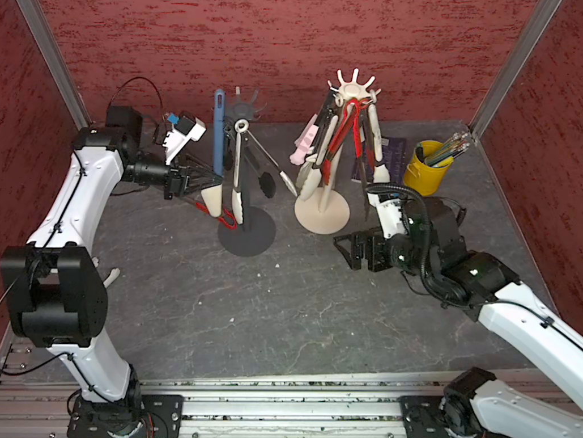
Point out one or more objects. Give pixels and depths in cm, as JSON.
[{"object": "scalloped steel serving tongs", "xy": [310, 173], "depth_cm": 82.2}, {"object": "pink handled tweezers tongs", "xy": [303, 145], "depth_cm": 80.0}, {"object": "small red silicone tongs", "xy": [355, 104], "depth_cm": 70.4}, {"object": "red looped long steel tongs", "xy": [360, 106], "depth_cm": 71.8}, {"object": "cream utensil rack stand", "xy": [322, 211], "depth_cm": 103.8}, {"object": "purple book", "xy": [395, 152], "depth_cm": 116.0}]
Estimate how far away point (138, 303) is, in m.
0.892
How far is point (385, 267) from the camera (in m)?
0.699
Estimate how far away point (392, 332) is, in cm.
86.2
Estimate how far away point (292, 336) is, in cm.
85.1
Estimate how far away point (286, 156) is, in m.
0.824
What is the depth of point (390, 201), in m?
0.691
